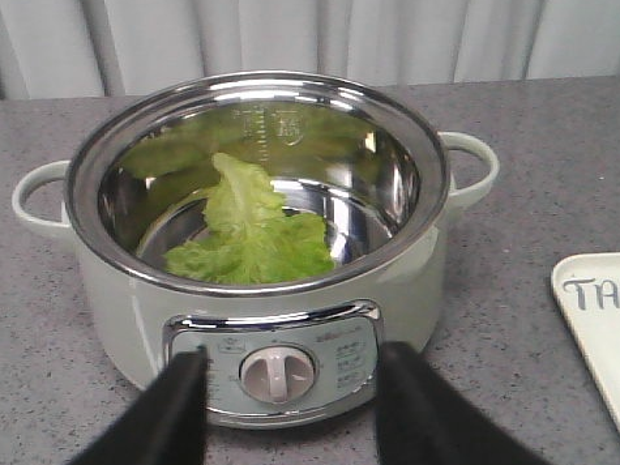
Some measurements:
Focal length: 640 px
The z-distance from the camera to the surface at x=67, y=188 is 38 centimeters.
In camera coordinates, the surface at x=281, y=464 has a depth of 39 centimeters.
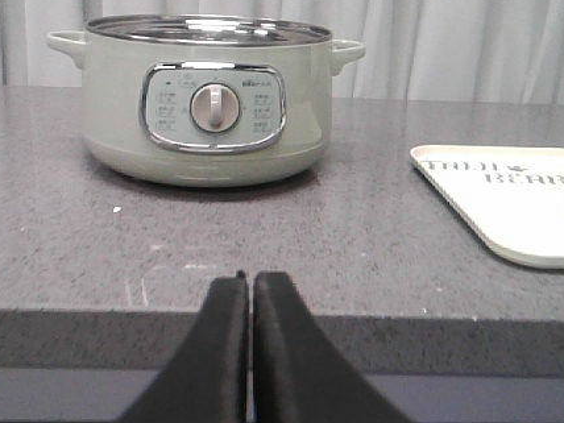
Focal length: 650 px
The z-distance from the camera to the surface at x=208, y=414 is 8 centimeters.
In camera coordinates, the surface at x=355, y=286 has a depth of 43 centimeters.
